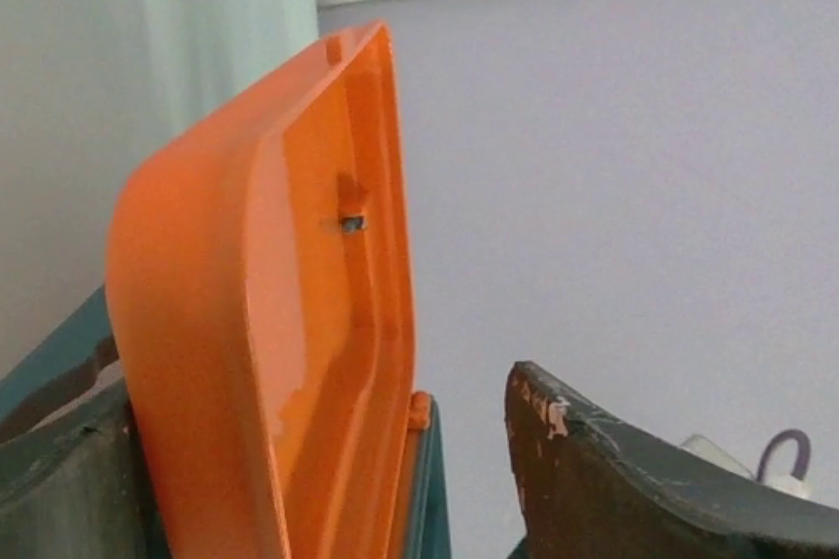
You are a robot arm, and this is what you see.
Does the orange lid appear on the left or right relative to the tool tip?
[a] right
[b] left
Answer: b
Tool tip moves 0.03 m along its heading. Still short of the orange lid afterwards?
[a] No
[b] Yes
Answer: b
